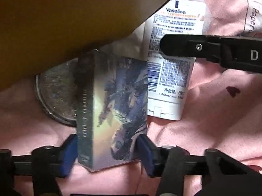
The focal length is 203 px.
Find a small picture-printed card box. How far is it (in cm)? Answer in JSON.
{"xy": [114, 110], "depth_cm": 15.0}
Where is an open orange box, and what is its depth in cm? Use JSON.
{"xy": [13, 24], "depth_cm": 7.2}
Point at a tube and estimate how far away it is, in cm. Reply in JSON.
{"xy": [173, 78], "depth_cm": 17.3}
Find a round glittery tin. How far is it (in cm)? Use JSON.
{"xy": [57, 94], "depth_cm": 16.3}
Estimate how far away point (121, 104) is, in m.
0.155
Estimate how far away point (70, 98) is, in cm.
16.5
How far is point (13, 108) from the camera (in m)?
0.145
